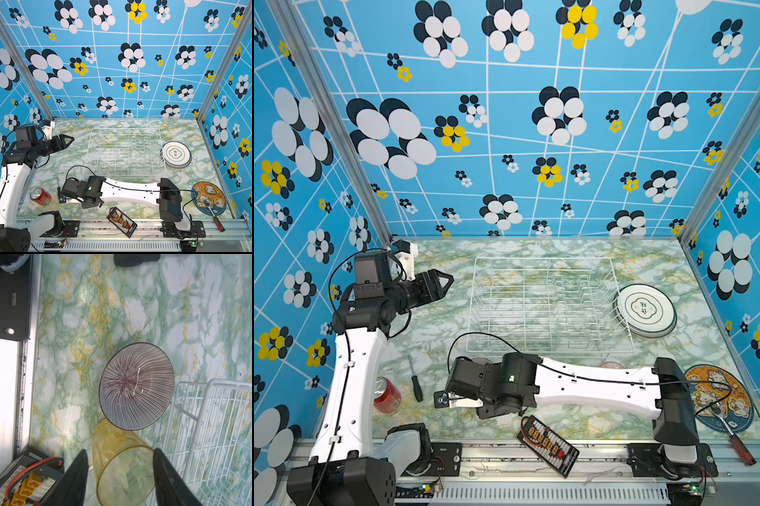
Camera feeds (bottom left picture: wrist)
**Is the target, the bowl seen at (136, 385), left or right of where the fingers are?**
right

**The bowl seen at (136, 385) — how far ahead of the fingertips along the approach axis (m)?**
~0.142 metres

